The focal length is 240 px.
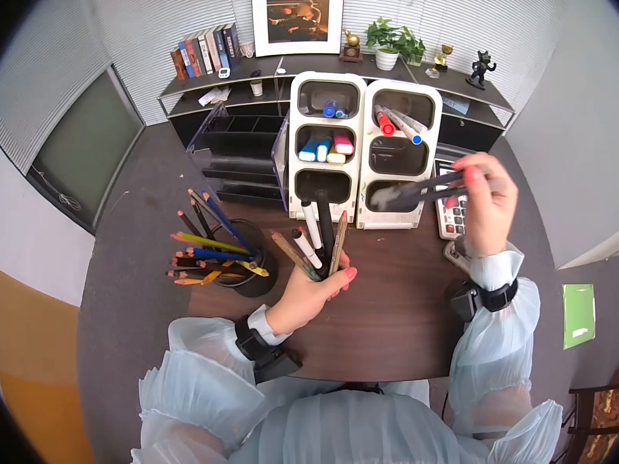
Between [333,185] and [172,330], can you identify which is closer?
[172,330]

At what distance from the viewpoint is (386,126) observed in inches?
9.40

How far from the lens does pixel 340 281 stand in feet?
0.910

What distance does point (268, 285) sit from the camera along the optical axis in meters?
0.358

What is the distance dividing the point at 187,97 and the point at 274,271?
1.450m

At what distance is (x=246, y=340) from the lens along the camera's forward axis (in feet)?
0.880

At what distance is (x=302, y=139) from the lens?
400mm

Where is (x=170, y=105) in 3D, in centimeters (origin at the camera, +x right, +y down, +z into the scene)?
(-93.9, -82.8, 121.2)

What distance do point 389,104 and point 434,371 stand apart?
44.2cm

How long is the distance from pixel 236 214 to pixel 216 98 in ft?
3.586

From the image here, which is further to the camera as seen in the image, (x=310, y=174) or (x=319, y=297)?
(x=310, y=174)

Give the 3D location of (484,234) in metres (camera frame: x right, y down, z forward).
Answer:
(0.165, 0.003, 0.181)

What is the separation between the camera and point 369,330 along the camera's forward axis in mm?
322

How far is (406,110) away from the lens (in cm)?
34.0

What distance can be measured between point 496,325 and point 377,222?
0.793 feet

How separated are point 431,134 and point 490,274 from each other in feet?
0.648

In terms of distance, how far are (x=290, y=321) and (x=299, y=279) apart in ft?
0.174

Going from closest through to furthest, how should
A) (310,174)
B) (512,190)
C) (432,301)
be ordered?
1. (512,190)
2. (432,301)
3. (310,174)

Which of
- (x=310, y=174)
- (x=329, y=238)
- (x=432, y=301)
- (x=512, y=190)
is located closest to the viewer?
(x=512, y=190)

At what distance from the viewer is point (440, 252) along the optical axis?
0.371 meters

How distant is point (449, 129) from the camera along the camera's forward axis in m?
1.858

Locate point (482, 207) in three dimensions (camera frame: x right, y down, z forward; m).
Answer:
(0.151, -0.021, 0.167)
